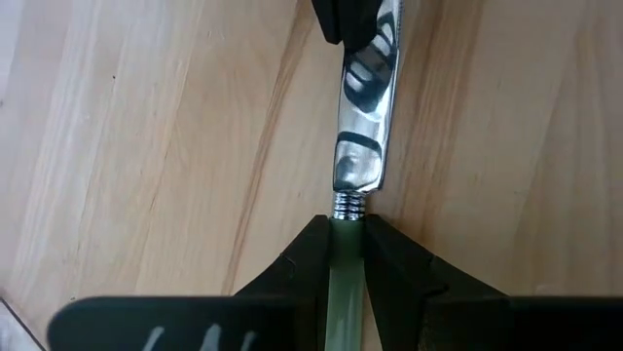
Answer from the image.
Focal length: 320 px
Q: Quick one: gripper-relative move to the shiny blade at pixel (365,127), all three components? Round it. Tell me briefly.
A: I'd say 1 cm to the right, 4 cm up and 0 cm back.
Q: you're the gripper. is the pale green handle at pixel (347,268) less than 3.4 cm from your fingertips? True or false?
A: true
